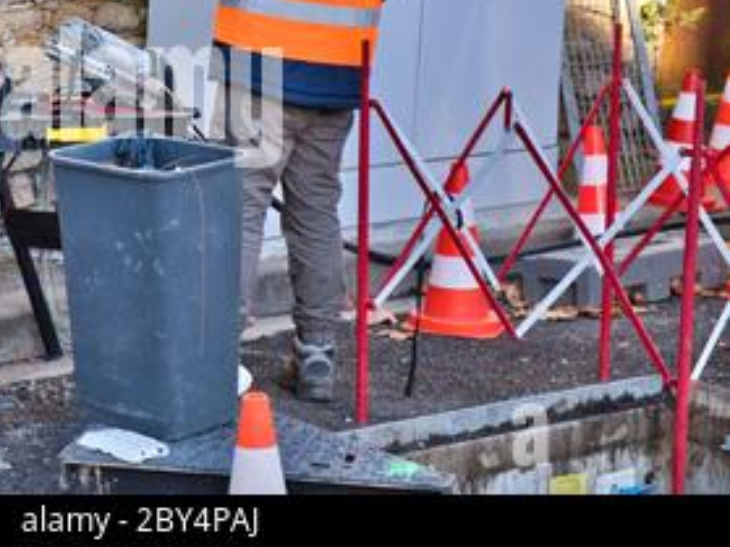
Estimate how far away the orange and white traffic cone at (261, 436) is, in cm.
502.3
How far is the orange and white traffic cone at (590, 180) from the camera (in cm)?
733.6
